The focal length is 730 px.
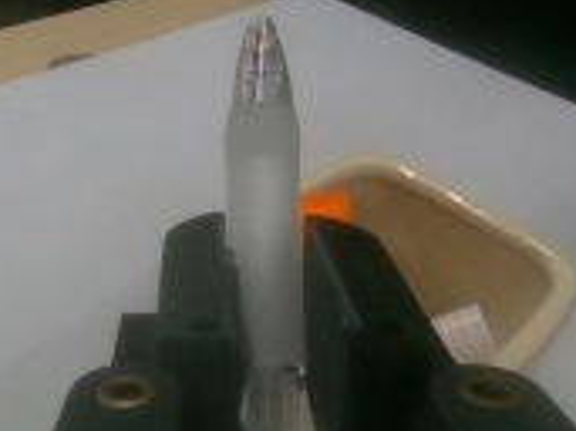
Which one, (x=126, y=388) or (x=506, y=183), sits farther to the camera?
(x=506, y=183)

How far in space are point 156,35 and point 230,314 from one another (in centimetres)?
53.9

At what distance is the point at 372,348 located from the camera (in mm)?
77

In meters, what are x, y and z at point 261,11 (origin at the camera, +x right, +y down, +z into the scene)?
(-0.024, -0.167, 0.605)

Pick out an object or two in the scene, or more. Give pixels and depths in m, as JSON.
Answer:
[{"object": "frosted pen", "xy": [264, 234], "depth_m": 0.091}]

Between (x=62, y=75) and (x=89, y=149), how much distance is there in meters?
0.086

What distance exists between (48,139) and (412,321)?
358 millimetres

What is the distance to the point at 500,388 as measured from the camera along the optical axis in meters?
0.074

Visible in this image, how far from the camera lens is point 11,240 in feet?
1.088

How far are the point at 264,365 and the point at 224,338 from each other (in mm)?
14

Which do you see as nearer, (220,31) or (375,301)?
(375,301)

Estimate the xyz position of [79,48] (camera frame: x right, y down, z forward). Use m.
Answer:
(-0.158, -0.126, 0.540)

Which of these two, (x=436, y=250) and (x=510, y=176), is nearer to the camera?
(x=436, y=250)

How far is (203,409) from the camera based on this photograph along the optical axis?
7.6cm

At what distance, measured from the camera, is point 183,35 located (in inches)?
21.40

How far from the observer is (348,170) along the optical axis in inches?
9.34

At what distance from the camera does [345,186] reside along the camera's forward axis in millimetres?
238

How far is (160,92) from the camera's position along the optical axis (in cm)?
46.8
